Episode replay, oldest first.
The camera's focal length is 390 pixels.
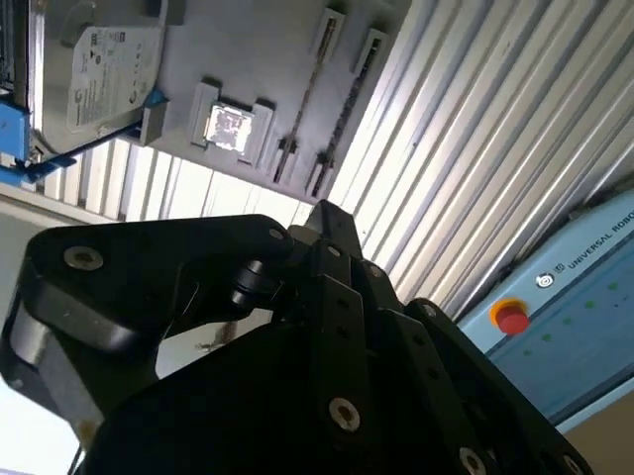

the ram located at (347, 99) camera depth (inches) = 12.9
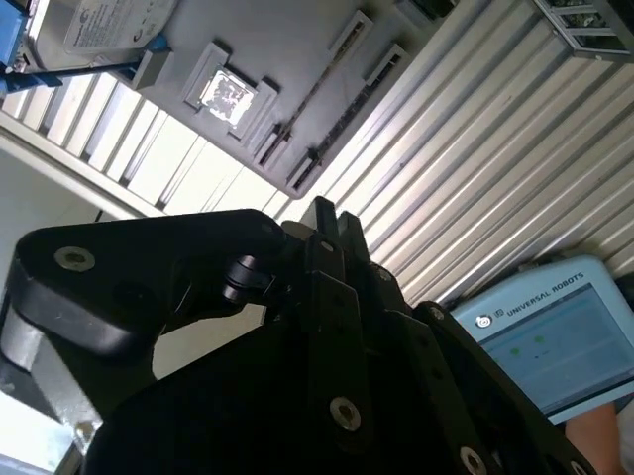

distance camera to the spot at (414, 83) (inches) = 12.9
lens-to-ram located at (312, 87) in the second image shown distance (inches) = 12.8
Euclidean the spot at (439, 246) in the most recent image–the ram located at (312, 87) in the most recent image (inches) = 8.0
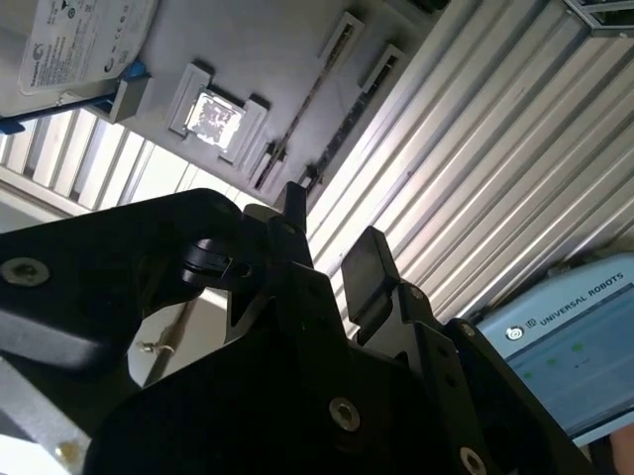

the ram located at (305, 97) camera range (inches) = 11.7
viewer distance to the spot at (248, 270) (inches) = 4.0
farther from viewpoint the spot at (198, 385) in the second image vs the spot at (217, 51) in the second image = spot at (217, 51) in the second image
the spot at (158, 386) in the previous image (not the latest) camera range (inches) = 2.4
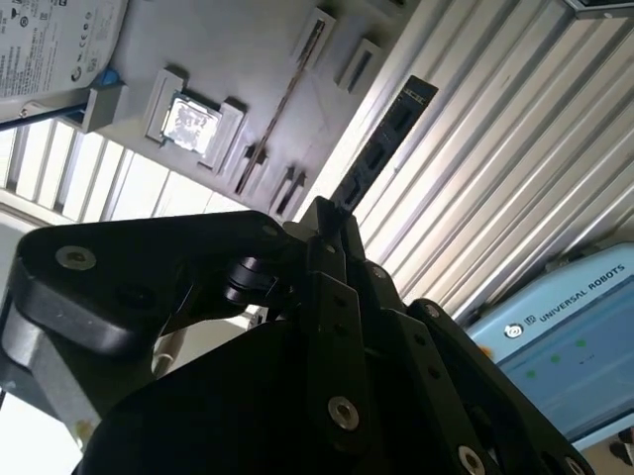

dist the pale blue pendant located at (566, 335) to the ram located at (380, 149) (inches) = 13.1
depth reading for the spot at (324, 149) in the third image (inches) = 12.4
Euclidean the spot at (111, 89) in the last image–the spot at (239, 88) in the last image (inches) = 3.5
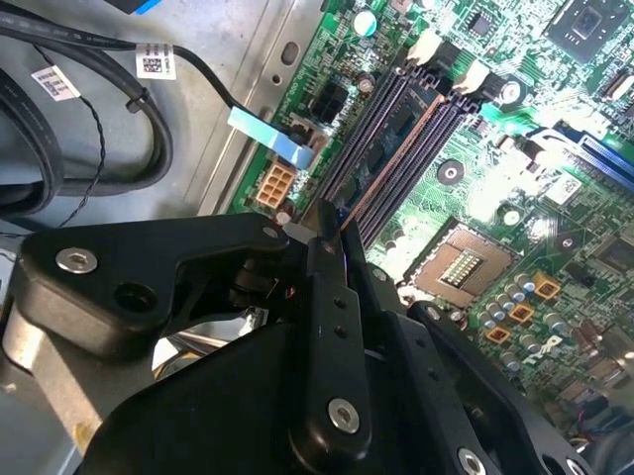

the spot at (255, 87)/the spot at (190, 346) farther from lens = spot at (190, 346)
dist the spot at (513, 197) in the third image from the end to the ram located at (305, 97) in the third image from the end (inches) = 7.9
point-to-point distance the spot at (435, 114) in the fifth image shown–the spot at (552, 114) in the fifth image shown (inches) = 2.0
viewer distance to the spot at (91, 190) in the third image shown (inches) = 13.5
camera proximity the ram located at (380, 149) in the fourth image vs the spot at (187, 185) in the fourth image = ram located at (380, 149) in the fourth image
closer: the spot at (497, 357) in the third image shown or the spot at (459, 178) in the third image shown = spot at (497, 357) in the third image shown
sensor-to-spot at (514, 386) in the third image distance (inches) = 3.7
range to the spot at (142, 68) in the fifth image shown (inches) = 5.5
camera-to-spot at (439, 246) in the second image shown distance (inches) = 15.8
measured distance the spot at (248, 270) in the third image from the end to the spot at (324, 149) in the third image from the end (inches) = 9.0
